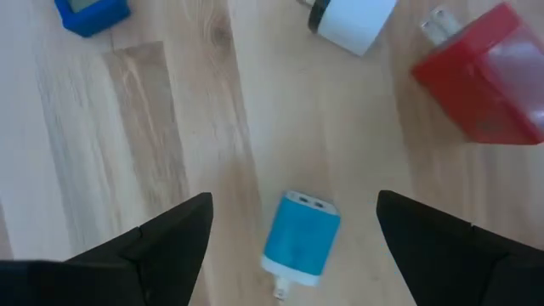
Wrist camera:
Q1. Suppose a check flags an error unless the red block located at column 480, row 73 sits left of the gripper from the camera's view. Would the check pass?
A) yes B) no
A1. B

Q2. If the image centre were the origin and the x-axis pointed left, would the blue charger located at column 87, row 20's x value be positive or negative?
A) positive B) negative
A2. A

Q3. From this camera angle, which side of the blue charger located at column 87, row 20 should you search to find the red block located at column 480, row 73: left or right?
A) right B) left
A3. A

